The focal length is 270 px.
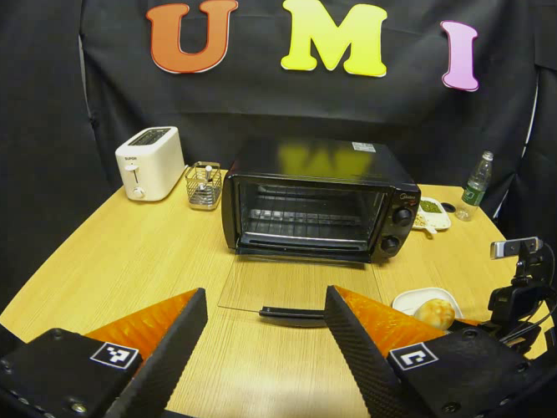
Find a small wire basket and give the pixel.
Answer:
(202, 184)

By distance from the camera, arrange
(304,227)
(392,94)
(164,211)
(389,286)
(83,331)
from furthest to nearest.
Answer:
(392,94) > (164,211) > (304,227) > (389,286) > (83,331)

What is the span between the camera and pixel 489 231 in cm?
52.9

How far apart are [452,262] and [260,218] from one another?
0.412 meters

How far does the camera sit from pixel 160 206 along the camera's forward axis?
1.973ft

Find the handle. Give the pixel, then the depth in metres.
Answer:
(291, 313), 0.346 metres

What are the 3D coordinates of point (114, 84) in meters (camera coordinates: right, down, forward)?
(-0.524, -0.431, 0.642)

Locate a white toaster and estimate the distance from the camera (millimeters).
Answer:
[149, 161], 543 millimeters

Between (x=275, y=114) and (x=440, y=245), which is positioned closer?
(x=440, y=245)

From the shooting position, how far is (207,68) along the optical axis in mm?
677

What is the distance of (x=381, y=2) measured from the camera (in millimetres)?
529

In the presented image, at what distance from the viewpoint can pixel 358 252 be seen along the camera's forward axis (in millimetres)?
466

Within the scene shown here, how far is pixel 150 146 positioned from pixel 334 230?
0.451m

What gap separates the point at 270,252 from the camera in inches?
18.70

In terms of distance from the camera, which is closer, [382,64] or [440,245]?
[440,245]

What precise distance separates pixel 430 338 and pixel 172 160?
69.3 cm

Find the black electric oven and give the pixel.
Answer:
(316, 211)

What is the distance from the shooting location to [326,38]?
0.620 meters

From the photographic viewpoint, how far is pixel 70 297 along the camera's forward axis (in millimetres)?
336

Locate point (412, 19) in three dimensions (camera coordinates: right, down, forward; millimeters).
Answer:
(429, -650, 548)

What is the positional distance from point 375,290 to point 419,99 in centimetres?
67.0
